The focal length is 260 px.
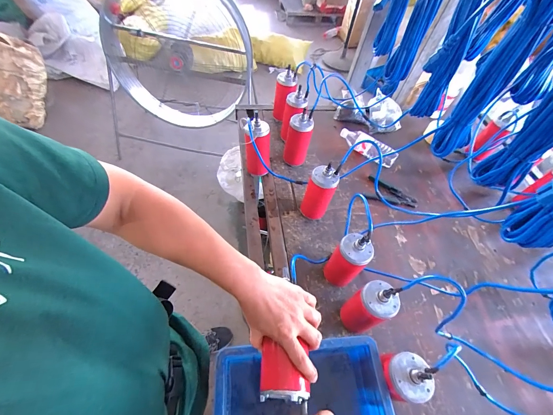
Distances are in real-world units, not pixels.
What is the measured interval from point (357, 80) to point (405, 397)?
101.0 centimetres

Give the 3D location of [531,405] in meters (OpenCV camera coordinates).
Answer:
(0.558, 0.433, 0.571)

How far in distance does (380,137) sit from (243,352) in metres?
0.941

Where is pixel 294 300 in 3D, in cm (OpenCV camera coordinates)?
(2.9, 15.1, 42.3)

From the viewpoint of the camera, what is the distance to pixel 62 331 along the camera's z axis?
21.1 cm

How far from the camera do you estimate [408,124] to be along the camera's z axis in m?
1.030

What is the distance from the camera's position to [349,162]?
976 millimetres

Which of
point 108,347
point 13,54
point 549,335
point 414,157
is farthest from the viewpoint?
point 13,54

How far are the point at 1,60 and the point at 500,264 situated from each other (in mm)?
2719

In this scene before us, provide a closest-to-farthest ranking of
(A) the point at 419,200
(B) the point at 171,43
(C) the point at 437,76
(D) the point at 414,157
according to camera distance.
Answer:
(C) the point at 437,76 → (A) the point at 419,200 → (D) the point at 414,157 → (B) the point at 171,43

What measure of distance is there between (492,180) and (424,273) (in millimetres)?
352

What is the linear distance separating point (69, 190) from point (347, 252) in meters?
0.484

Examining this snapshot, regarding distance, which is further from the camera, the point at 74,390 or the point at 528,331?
the point at 528,331

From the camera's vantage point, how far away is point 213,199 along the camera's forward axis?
1751 millimetres

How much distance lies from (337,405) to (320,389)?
4.0 centimetres

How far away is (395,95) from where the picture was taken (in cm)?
108.8

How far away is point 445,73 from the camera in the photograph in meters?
0.550

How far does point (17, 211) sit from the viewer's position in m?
0.216

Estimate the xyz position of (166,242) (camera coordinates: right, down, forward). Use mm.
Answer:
(-161, 51, 382)

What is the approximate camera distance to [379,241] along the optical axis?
30.03 inches

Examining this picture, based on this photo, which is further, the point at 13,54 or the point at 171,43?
the point at 13,54

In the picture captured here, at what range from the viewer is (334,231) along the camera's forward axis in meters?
0.797
